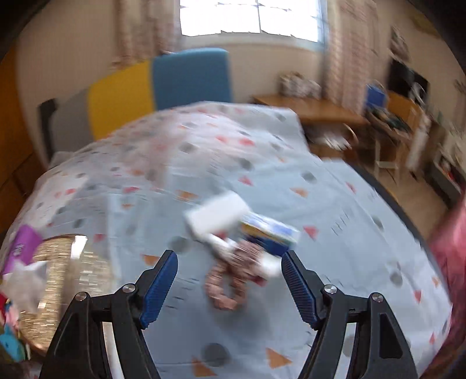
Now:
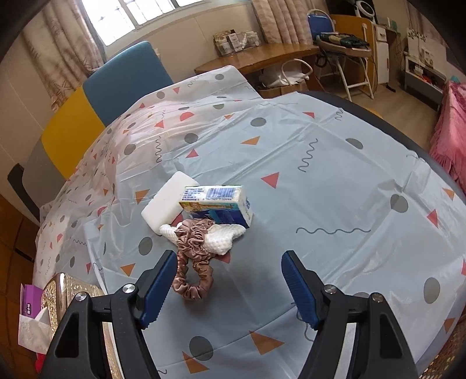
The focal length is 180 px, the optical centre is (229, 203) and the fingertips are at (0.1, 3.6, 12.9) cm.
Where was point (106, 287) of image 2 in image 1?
[117, 267]
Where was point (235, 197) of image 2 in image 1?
[294, 237]
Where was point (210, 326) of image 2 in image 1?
[231, 337]
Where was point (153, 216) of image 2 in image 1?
[200, 222]
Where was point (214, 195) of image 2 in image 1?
[277, 229]
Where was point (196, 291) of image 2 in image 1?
[230, 303]
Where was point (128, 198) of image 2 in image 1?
[173, 193]
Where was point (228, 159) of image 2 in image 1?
[278, 199]
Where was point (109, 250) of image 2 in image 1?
[135, 234]
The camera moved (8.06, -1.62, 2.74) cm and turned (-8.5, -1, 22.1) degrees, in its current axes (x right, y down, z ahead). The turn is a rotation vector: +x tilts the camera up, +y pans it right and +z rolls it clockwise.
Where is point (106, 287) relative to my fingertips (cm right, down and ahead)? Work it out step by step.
In image 1: (117, 267)
Lens distortion: too large to triangulate
Estimated depth ≈ 22.7 cm
Right of the camera ≈ -20.9 cm
Down from the camera ≈ 14.2 cm
Offset = (right, down, depth) - fingertips = (-20.9, 14.2, 22.7) - (0.1, 3.6, 12.9) = (-21.0, 10.6, 9.8) cm
Is that point where the fingertips would close? no
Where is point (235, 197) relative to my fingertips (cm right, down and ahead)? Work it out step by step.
In image 1: (294, 237)
Lens distortion: too large to triangulate
Estimated depth ≈ 17.9 cm
Right of the camera = (x - centre x) × depth / focal length = (235 - 229) × 17.9 / 180 = 0.6 cm
Down from the camera = (y - centre y) × depth / focal length = (197 - 203) × 17.9 / 180 = -0.6 cm
Offset = (right, down, depth) - fingertips = (0.6, -0.6, 17.9) - (0.1, 3.6, 12.9) = (0.5, -4.2, 5.0) cm
Is that point where the fingertips would close? no
